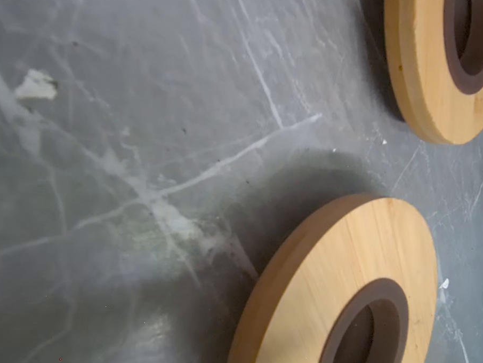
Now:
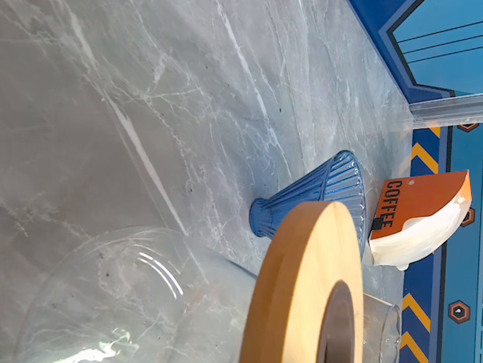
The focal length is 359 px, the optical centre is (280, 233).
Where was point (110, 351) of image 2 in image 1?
out of view
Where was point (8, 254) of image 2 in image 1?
out of view
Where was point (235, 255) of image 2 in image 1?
out of view
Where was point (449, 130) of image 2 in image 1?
out of view
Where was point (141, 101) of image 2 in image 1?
out of view
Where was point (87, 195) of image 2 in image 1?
out of view
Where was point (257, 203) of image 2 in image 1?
out of view
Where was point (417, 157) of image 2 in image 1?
out of view
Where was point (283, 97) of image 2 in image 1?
out of view
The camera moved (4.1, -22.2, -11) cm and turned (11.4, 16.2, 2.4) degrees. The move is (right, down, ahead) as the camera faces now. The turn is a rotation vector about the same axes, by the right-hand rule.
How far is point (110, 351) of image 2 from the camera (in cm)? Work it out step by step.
Same point in image 1: out of view, so can't triangulate
Depth ≈ 19.5 cm
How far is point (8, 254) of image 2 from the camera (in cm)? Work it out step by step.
Same point in image 1: out of view, so can't triangulate
Depth ≈ 15.3 cm
